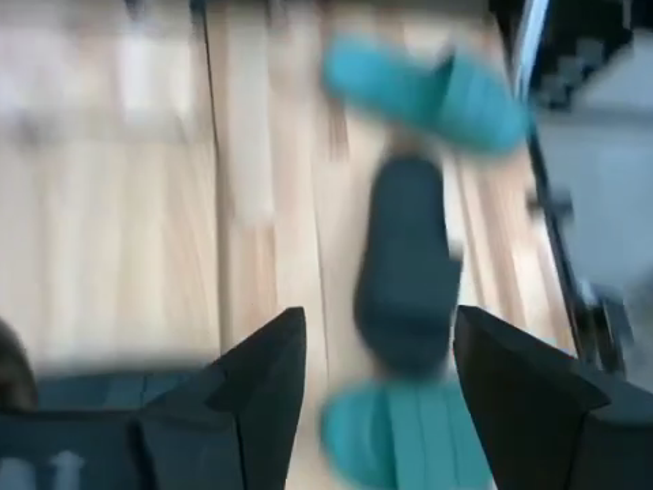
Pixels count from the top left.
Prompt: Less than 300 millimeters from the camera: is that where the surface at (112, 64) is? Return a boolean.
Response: false

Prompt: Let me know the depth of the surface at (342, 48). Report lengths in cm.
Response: 51.5 centimeters

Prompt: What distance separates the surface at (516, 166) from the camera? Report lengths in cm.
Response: 54.0 centimeters

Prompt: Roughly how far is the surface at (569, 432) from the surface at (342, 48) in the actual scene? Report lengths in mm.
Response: 522 millimeters

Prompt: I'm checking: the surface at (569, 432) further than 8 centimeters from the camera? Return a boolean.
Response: false

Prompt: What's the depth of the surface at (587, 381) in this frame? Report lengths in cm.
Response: 6.4 centimeters

